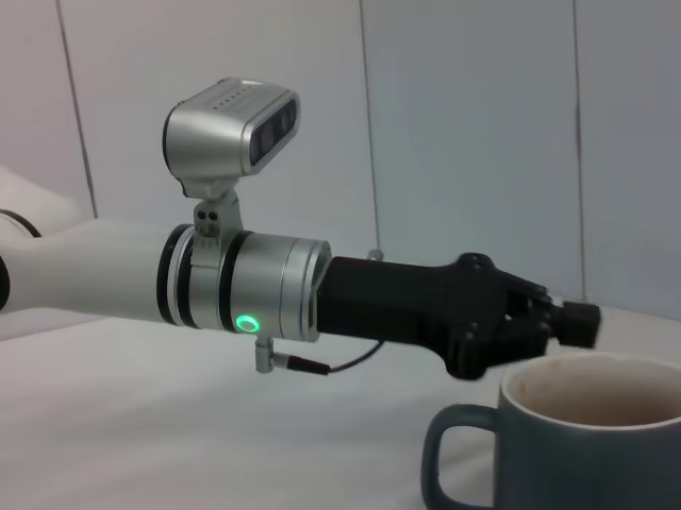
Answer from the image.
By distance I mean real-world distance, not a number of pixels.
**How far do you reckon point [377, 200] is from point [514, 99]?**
Around 323 mm.

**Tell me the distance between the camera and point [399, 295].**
Around 346 mm.

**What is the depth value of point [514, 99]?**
Around 713 mm.

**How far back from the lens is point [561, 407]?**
Around 291 mm.

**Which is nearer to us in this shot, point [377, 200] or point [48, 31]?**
Point [48, 31].

